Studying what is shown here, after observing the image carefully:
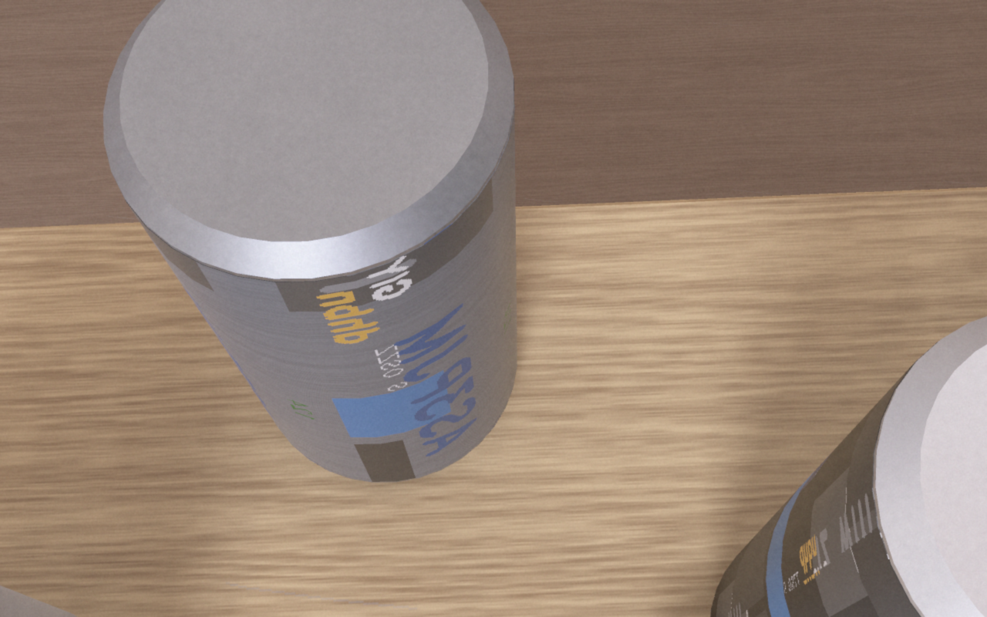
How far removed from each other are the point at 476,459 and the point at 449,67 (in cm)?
12.5

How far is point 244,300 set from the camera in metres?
0.166

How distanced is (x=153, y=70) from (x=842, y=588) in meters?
0.129

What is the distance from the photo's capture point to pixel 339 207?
15.6cm

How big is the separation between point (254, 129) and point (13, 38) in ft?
3.667

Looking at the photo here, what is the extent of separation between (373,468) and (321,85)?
11.0cm

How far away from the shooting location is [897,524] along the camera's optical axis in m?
0.126

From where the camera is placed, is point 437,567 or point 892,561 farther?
point 437,567

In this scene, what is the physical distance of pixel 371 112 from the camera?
16.3 cm

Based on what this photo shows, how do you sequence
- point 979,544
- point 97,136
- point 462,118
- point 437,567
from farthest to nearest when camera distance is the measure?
point 97,136 → point 437,567 → point 462,118 → point 979,544

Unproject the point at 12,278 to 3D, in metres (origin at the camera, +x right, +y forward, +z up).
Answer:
(-0.132, 0.290, 0.008)

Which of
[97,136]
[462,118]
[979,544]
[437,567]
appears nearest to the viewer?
[979,544]

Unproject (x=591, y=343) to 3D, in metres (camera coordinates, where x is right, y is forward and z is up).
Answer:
(0.026, 0.278, -0.009)

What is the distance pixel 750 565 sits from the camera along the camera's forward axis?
20.4 centimetres

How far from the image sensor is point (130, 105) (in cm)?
16.5

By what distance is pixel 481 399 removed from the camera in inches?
9.36

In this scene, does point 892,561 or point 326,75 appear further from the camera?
point 326,75

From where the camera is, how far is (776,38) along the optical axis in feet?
3.650

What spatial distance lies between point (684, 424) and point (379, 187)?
137 millimetres

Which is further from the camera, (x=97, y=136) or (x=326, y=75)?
(x=97, y=136)

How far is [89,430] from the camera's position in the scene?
10.69 inches

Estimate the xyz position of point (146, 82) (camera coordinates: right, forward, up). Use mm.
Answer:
(-55, 166, 36)

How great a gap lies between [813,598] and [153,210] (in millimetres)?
115
